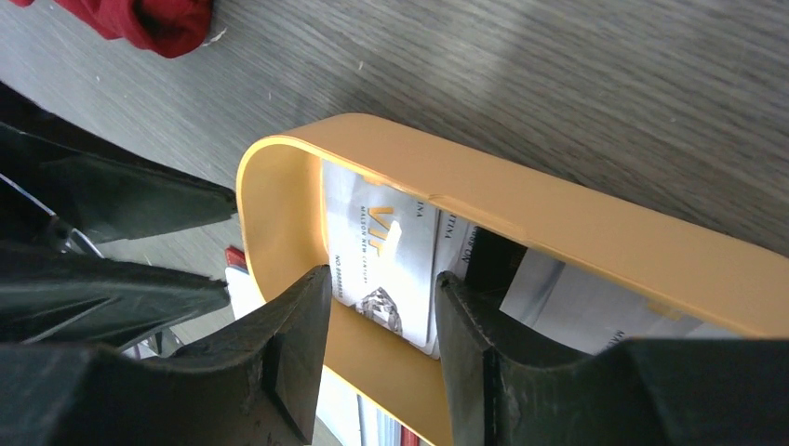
Query: What distance is the white credit card at pixel (381, 223) from the robot's fingertips?
Result: 2.0cm
